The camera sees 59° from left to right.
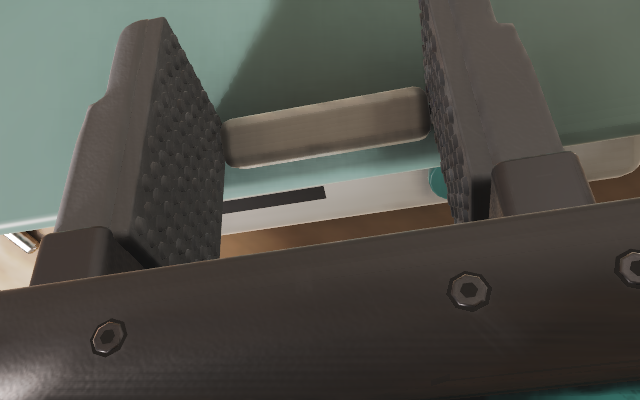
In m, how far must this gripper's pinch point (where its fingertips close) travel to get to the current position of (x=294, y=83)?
0.018

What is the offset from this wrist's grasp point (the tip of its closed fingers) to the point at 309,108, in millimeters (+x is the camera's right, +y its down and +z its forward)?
(0, 10, 5)

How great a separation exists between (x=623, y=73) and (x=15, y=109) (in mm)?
157

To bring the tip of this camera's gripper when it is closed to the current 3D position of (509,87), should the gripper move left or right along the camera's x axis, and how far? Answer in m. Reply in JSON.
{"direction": "right", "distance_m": 0.031}

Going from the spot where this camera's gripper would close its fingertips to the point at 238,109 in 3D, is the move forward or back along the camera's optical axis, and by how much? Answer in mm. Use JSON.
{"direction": "forward", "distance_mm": 20}

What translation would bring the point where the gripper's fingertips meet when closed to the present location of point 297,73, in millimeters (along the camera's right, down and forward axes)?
(-3, -1, 18)

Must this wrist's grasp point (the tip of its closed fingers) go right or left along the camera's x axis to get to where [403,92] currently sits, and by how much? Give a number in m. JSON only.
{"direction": "right", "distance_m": 0.022}

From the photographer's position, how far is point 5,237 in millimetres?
326

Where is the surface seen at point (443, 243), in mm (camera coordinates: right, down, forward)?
(15, 5, 67)

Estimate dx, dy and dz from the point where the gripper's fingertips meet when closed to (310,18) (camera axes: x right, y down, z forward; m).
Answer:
(0.000, -0.014, 0.016)

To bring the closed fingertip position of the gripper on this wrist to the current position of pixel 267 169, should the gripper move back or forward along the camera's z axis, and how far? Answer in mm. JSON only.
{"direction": "forward", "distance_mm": 20}

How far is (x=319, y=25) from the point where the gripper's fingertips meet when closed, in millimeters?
21

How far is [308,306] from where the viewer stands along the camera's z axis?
6.6 centimetres

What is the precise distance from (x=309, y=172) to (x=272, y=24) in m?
0.039

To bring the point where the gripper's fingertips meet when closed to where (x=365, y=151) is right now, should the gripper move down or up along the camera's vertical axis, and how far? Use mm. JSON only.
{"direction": "down", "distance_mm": 19}

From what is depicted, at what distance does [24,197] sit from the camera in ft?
0.517

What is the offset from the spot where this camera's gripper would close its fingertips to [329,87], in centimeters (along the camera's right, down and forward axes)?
(0.5, 0.3, 1.6)

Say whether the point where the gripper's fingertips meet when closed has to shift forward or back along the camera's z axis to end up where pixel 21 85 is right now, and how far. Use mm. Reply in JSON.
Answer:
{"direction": "forward", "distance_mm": 29}

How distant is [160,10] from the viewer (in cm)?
15.0

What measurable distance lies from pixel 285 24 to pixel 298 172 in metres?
0.038
